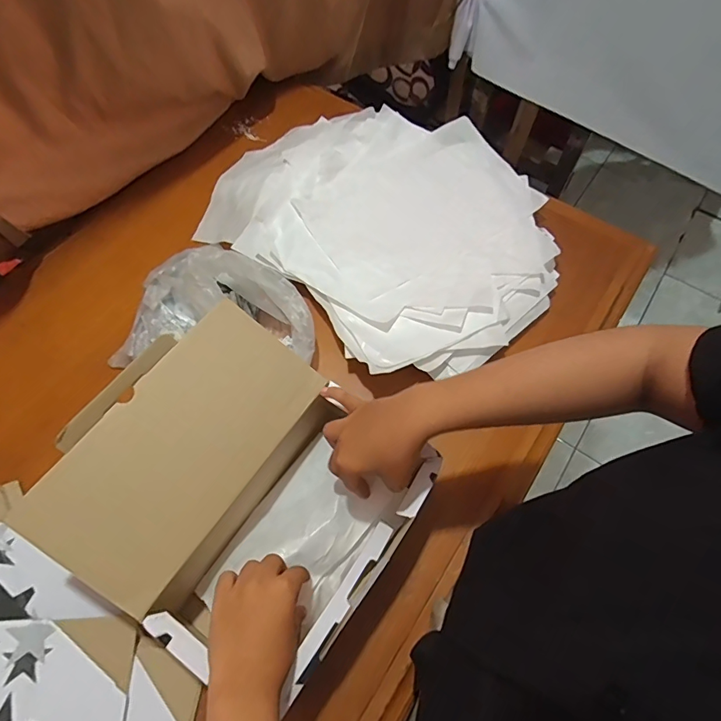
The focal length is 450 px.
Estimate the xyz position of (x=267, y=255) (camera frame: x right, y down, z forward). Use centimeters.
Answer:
(-13.2, -14.8, 64.0)

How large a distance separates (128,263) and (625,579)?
0.767 m

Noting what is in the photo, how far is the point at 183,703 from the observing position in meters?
0.447

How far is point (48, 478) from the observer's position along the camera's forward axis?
0.396 meters

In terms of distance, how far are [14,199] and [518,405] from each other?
70.6 centimetres

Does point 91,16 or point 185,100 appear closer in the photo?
point 91,16

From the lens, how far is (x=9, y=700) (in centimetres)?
41.3

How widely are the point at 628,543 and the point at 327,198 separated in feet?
1.919

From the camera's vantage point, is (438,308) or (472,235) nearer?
(438,308)

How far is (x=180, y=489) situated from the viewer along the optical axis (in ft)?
1.452

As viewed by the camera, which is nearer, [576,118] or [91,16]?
[91,16]

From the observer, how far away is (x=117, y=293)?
27.69 inches

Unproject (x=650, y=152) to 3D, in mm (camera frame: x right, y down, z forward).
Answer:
(601, -432, 935)

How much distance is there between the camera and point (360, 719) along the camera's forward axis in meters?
0.458

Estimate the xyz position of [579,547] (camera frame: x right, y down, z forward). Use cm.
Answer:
(20.4, 17.5, 42.0)

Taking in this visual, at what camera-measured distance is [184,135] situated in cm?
77.8

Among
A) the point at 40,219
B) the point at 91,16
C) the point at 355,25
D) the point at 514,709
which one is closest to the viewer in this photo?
the point at 514,709

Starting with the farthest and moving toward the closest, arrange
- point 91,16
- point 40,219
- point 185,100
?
point 185,100 → point 40,219 → point 91,16

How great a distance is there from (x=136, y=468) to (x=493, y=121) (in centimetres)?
160.1

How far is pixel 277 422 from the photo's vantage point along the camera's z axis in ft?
1.598

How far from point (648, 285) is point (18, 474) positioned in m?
1.873

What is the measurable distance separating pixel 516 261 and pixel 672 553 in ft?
1.349

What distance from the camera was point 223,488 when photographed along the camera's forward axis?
1.511ft
